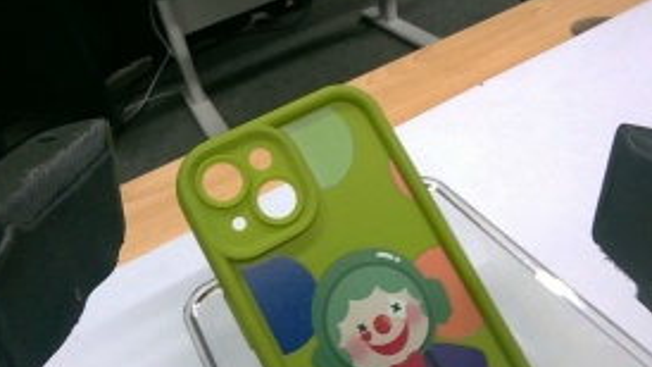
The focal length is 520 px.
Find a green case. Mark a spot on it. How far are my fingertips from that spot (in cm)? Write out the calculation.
Where the fingertips would meet: pixel (368, 194), depth ≈ 11.2 cm
Green case: pixel (374, 327), depth ≈ 16.4 cm
Forward = object depth - fingertip depth = 16.4 - 11.2 = 5.2 cm
Right of the fingertips ≈ 0.7 cm
Down from the fingertips ≈ 4.5 cm
Straight-line distance = sqrt(forward^2 + right^2 + down^2) = sqrt(5.2^2 + 0.7^2 + 4.5^2) = 6.9 cm
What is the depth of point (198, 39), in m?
1.929
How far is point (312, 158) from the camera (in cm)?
17.4
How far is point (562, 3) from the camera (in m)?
0.472
